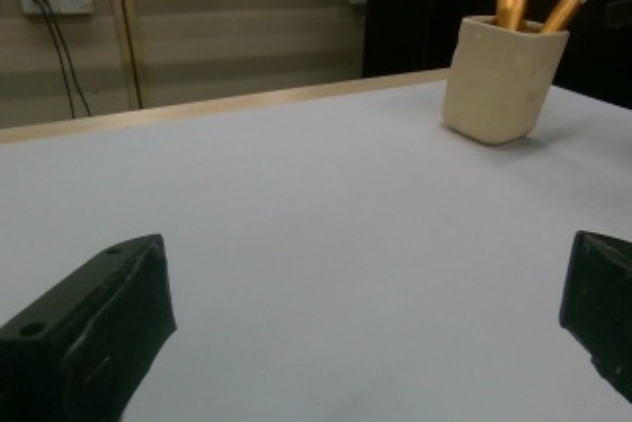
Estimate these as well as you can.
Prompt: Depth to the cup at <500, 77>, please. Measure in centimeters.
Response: 39.1 cm.

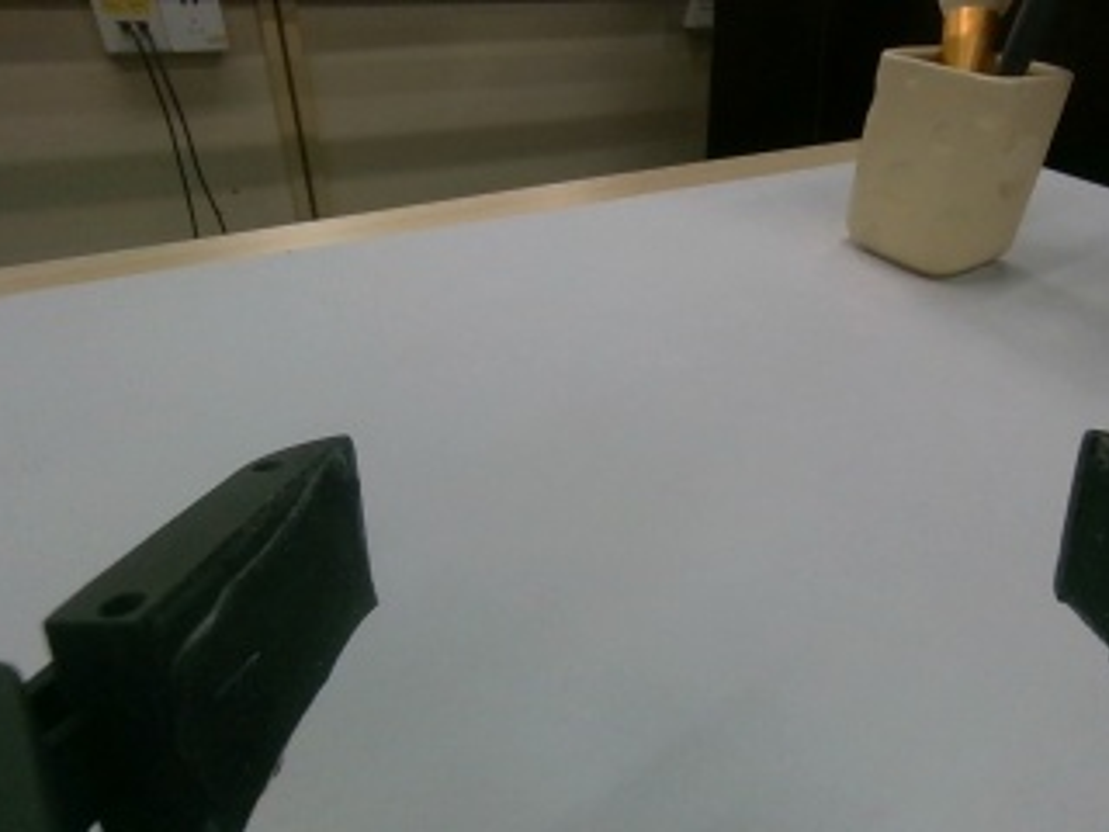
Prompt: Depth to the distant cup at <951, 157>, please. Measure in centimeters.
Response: 39.1 cm.

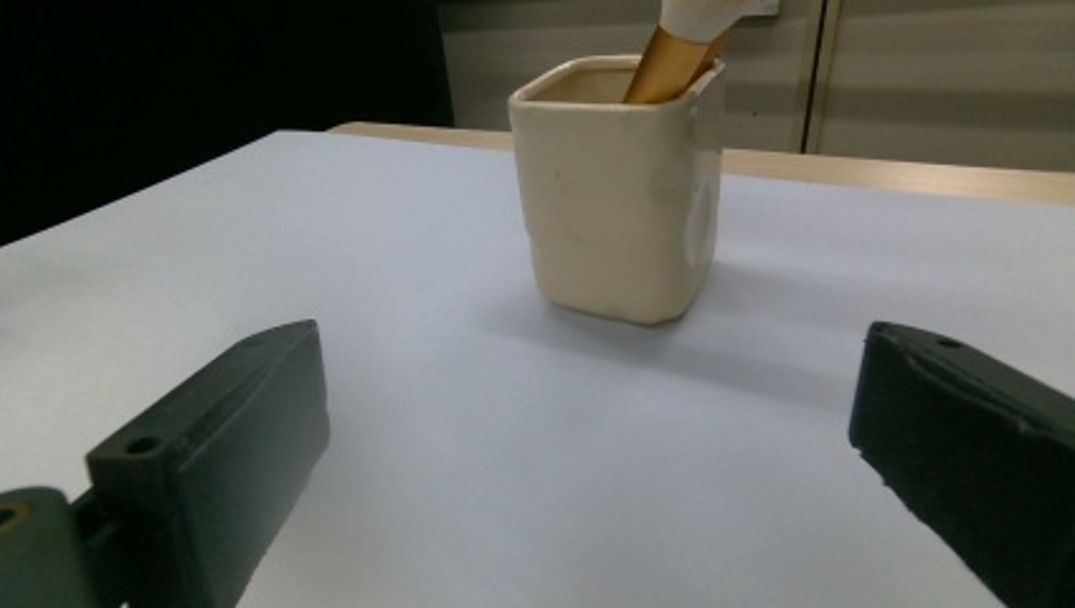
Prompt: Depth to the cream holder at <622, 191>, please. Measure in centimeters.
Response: 22.7 cm.

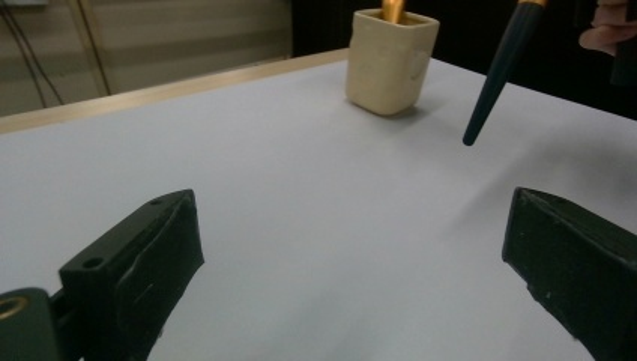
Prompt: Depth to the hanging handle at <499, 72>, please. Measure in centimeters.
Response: 22.1 cm.

